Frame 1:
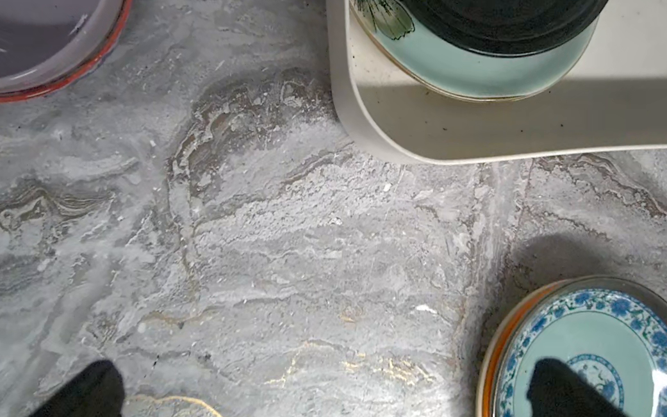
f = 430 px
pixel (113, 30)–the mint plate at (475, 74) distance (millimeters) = 214
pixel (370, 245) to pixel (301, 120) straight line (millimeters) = 89
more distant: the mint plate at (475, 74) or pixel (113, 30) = mint plate at (475, 74)
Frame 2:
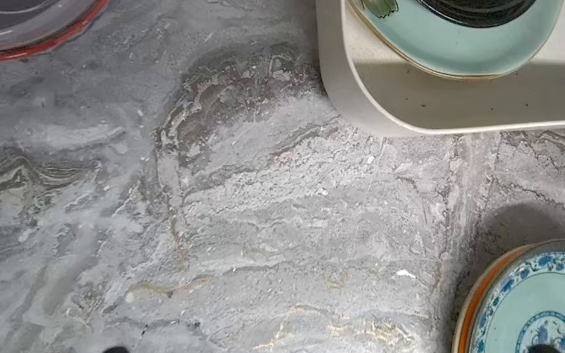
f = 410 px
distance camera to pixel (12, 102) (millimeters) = 247
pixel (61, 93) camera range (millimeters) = 251
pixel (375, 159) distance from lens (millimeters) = 285
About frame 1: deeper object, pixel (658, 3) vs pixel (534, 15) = pixel (658, 3)
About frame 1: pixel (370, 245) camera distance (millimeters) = 290
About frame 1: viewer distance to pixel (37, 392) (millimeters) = 250
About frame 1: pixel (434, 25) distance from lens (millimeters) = 264
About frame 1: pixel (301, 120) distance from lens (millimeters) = 279
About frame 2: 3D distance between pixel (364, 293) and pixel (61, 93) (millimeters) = 220
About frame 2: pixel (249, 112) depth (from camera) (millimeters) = 270
